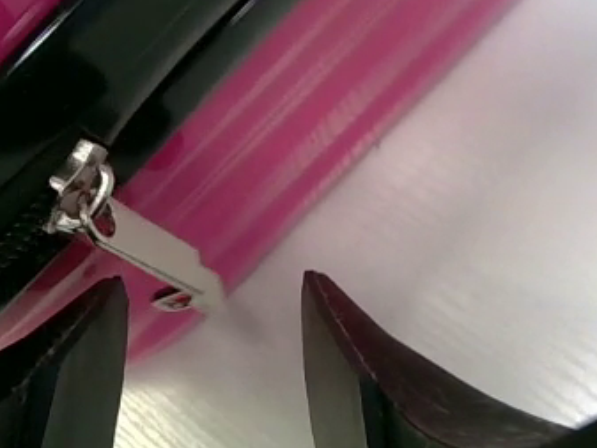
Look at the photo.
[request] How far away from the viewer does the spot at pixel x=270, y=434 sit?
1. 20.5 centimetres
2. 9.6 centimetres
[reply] 1
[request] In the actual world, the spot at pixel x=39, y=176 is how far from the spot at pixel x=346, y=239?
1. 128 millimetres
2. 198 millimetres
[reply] 1
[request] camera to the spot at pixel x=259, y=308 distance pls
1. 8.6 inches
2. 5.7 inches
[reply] 1
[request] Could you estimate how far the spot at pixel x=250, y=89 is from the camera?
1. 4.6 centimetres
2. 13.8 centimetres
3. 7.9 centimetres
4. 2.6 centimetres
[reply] 2
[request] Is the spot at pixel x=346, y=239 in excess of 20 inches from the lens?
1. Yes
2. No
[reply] 2
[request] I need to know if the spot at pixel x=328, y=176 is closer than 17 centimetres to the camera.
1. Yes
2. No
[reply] 2
